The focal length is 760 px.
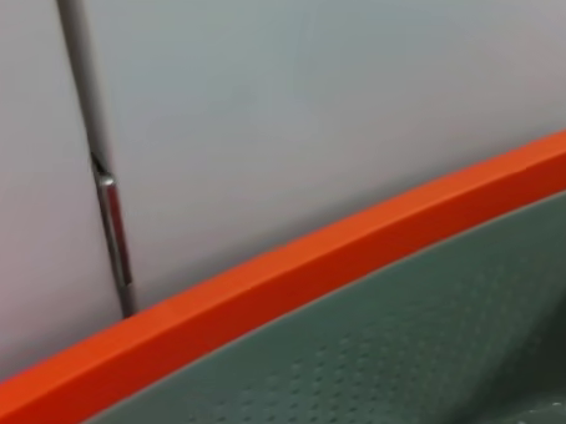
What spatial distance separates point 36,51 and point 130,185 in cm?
4.9

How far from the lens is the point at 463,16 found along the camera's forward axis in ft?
0.776

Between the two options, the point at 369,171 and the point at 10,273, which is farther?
the point at 369,171

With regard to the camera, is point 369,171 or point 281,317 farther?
point 369,171

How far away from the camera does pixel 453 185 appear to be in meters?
0.241

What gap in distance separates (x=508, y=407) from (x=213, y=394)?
204mm

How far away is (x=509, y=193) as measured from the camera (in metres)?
0.253

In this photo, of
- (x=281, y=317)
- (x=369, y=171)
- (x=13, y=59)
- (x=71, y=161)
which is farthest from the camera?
(x=369, y=171)

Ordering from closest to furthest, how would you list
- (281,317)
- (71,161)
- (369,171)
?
1. (71,161)
2. (281,317)
3. (369,171)

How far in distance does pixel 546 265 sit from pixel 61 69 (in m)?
0.207

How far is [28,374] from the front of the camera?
191 mm

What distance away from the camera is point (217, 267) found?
25.1cm

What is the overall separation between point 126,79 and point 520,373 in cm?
26.1

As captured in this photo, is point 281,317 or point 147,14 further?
point 281,317

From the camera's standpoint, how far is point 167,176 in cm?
21.3

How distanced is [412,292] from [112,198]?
11.1cm

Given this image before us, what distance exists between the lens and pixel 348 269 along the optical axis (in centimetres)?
23.2

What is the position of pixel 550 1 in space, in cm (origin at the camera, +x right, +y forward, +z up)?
(8.8, 25.5, 6.9)

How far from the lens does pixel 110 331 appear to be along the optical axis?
200 mm

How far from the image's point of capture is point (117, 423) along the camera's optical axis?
216 millimetres

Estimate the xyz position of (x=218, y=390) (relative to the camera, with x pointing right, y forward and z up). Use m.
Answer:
(-0.020, 0.237, -0.056)

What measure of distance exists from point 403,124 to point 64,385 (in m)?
0.136

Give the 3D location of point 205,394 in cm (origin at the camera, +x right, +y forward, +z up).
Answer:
(-2.4, 23.3, -5.7)
